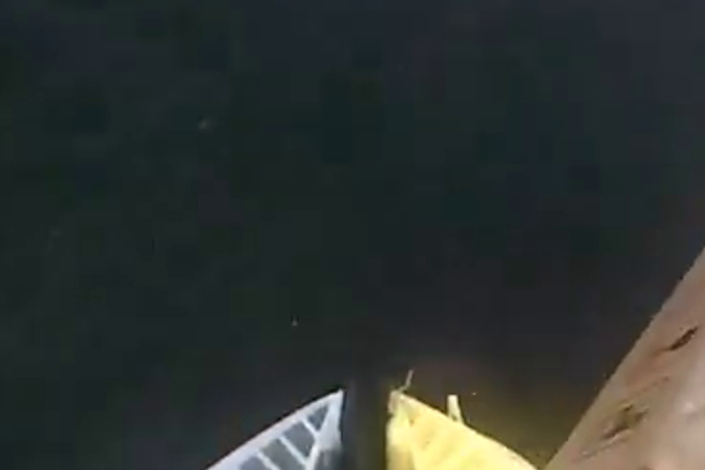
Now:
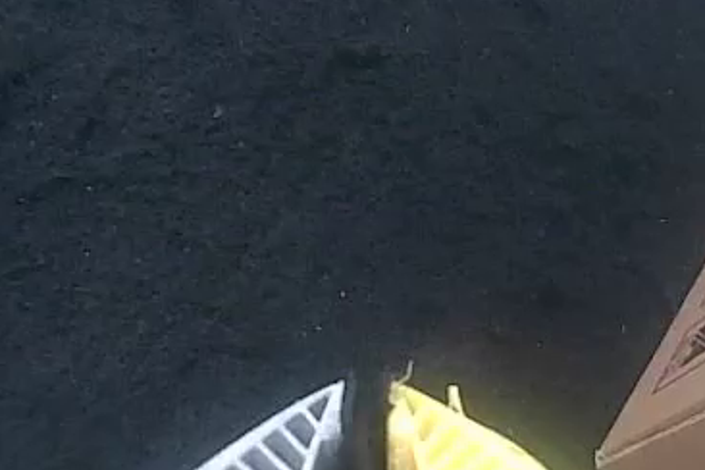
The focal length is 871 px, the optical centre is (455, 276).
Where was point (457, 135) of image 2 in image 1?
[424, 189]
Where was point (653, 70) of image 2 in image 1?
[609, 159]
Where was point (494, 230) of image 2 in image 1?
[446, 283]
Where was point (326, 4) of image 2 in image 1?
[319, 44]
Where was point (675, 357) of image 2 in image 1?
[598, 429]
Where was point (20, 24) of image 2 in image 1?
[22, 9]
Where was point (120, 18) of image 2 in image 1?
[121, 21]
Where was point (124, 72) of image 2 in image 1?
[117, 74]
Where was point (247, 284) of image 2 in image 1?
[207, 298]
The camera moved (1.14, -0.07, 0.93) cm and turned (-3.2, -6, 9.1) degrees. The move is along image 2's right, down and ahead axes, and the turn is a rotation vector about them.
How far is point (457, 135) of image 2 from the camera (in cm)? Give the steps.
Same point in image 1: (424, 189)
Lens distortion: small
Corrected for the turn = (424, 189) rotated by (3.2, 6, -9.1) degrees = (498, 138)
Parallax in x = 498 - 457 = 41 px
Pixels from centre = 498 - 455 = 43 px
Depth = (focal length · move right - pixels from centre · move ahead) / parallax = (871 · 1.14 - 43 · 0.93) / 41 = (992.94 - 39.99) / 41 = 952.95 / 41 = 23.2 cm
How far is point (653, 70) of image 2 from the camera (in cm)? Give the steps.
Same point in image 1: (609, 159)
Lens distortion: small
Corrected for the turn = (609, 159) rotated by (3.2, 6, -9.1) degrees = (682, 75)
Parallax in x = 682 - 653 = 29 px
Pixels from centre = 682 - 455 = 227 px
Depth = (focal length · move right - pixels from centre · move ahead) / parallax = (871 · 1.14 - 227 · 0.93) / 29 = (992.94 - 211.11) / 29 = 781.83 / 29 = 27.0 cm
